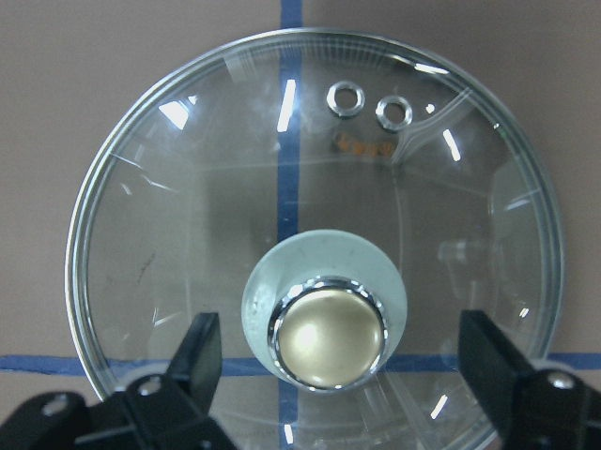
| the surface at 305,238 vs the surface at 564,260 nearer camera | The surface at 305,238 |
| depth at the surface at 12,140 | 19.8 centimetres |
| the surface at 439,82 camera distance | 20.2 centimetres |
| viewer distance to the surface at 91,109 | 19.7 centimetres |
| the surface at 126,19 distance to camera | 19.2 centimetres |
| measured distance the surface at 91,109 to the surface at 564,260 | 23.6 centimetres |
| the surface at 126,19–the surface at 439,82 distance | 14.2 centimetres |
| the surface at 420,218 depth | 21.3 centimetres |
